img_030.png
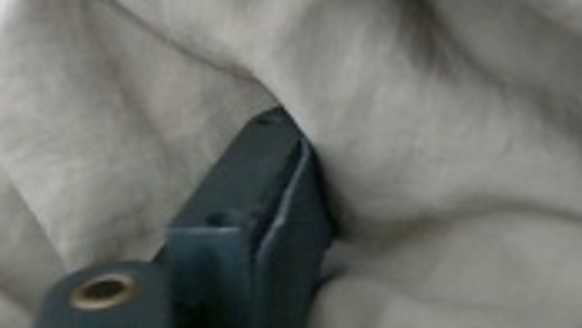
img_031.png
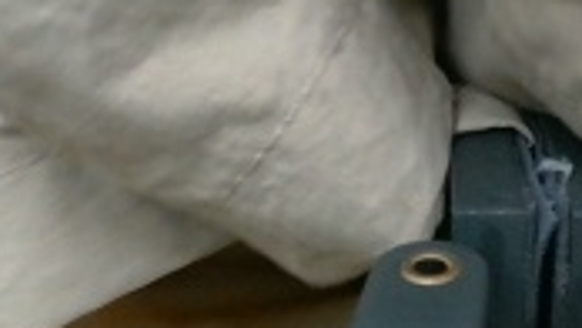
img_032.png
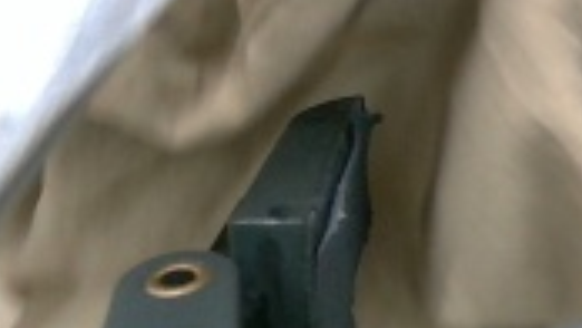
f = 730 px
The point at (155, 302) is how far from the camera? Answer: 0.069m
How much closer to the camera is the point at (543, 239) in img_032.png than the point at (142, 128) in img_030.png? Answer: 0.030m
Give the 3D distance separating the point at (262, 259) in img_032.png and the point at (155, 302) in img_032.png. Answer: 0.012m
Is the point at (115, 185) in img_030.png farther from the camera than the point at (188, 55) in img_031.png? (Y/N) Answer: Y
